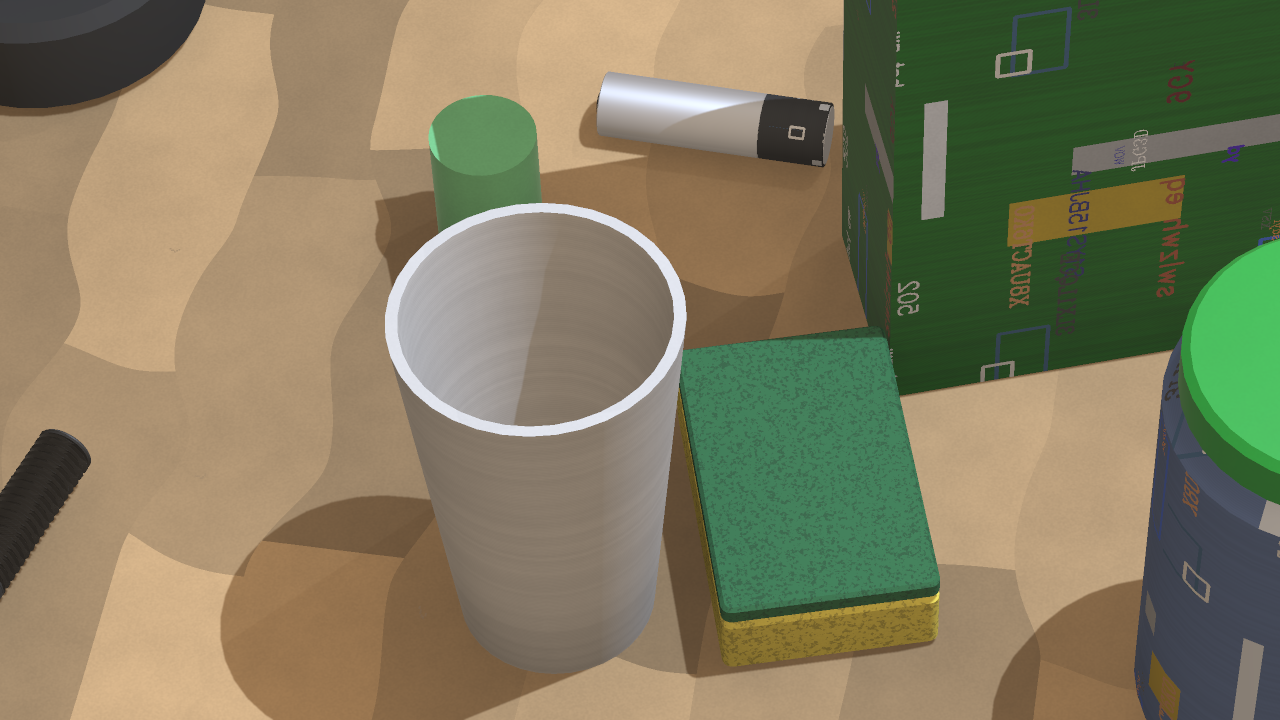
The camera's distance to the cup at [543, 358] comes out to 1077 mm.
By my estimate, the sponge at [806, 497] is 1092 mm from the camera.
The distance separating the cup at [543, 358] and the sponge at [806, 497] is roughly 78 mm.
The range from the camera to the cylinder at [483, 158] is 1148 mm.
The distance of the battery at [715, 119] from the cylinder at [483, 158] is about 77 mm.
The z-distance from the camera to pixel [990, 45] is 1043 mm.
